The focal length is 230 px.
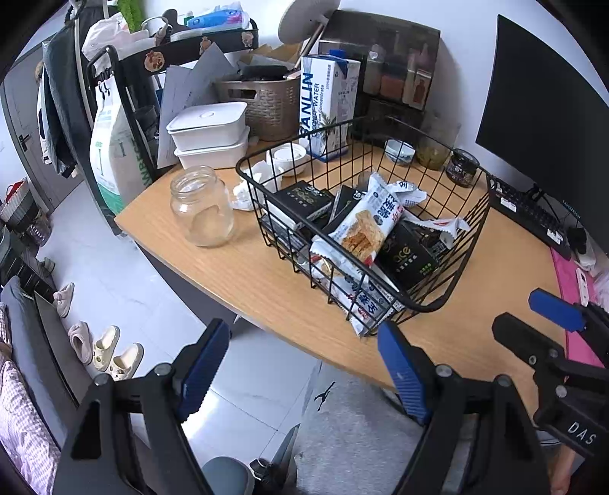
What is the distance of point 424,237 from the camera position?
0.215m

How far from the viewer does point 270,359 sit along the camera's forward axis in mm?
867

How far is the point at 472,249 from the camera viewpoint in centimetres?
14.8

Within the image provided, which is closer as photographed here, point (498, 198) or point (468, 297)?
point (468, 297)

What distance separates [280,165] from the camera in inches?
13.43

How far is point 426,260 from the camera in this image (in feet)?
0.665

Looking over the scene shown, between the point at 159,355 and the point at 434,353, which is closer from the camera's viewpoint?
the point at 434,353

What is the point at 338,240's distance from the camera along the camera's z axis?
0.180 m

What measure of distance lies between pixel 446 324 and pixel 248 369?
2.639 ft

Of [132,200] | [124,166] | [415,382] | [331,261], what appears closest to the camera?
[415,382]

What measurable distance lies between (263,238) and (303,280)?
0.078 metres

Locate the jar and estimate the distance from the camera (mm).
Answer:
(200, 207), 237 mm

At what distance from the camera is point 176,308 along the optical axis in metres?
0.981

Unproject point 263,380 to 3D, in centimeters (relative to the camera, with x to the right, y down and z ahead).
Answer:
(-15.2, 47.1, 81.7)

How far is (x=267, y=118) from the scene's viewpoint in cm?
40.1

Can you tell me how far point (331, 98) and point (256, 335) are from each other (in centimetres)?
87.1

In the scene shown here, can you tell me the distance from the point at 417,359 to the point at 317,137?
385 mm

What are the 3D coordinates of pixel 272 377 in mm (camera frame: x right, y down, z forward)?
(-115, 460, 824)
